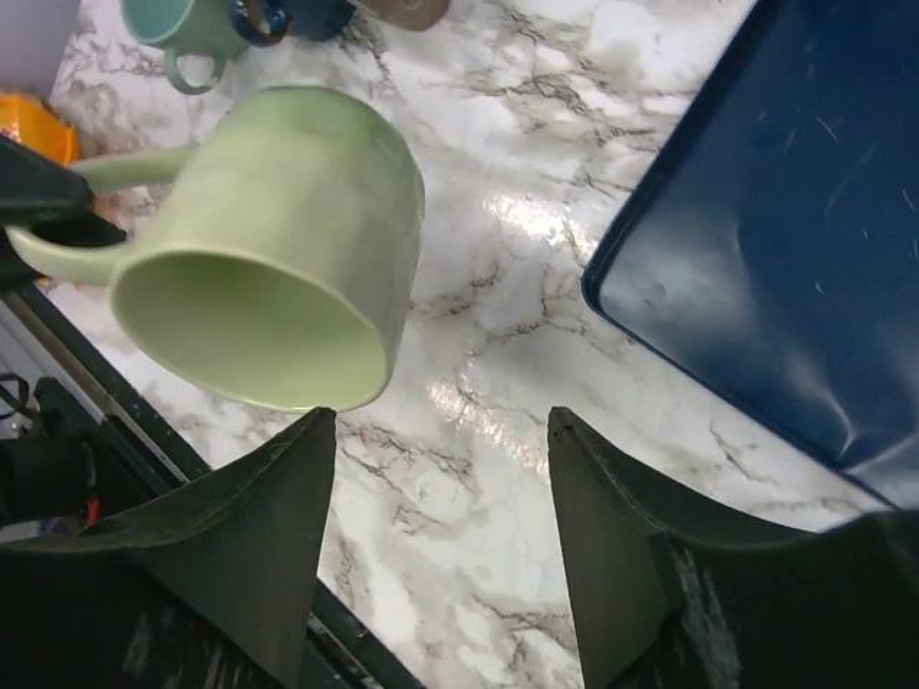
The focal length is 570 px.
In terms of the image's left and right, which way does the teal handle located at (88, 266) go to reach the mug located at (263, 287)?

Right

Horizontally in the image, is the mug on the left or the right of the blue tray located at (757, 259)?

Left

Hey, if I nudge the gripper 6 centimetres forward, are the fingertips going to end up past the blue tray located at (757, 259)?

No

